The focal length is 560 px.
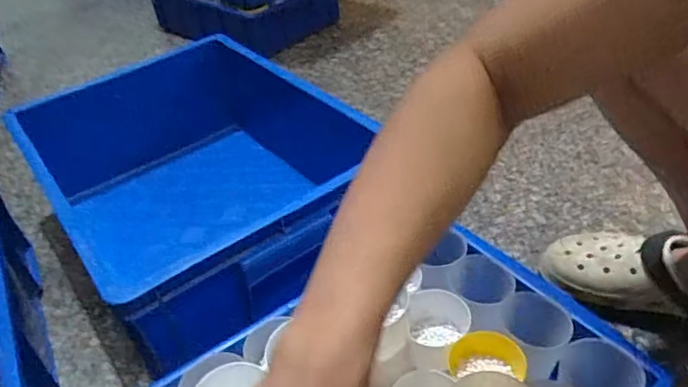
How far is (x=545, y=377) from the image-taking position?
1.517 ft

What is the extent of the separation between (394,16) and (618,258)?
0.85 metres

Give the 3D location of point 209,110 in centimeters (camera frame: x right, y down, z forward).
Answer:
(-21.8, -13.4, 91.2)

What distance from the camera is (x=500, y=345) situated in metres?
0.50

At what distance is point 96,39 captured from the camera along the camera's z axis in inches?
51.97

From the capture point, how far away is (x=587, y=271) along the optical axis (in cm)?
61.1

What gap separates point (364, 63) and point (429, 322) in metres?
0.70

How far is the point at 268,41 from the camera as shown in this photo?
49.65 inches

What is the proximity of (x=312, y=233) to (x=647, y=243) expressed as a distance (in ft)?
1.16

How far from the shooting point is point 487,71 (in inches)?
12.41

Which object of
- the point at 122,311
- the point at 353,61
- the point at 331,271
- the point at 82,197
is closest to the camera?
the point at 331,271

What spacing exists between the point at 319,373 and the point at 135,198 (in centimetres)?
68.9

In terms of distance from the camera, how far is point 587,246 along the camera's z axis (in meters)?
0.64

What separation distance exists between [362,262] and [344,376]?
0.05 meters

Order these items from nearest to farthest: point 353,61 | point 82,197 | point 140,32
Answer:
1. point 82,197
2. point 353,61
3. point 140,32

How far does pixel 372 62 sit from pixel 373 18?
22.8 cm

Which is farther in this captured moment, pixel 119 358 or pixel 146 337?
pixel 119 358

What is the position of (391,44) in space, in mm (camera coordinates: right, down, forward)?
(100, -312, 1182)

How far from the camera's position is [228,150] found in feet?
3.10

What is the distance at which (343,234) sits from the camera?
282mm

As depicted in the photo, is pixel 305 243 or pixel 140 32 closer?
pixel 305 243

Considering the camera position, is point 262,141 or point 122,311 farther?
point 262,141

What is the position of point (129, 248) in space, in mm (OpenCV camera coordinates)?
(-291, 74, 763)
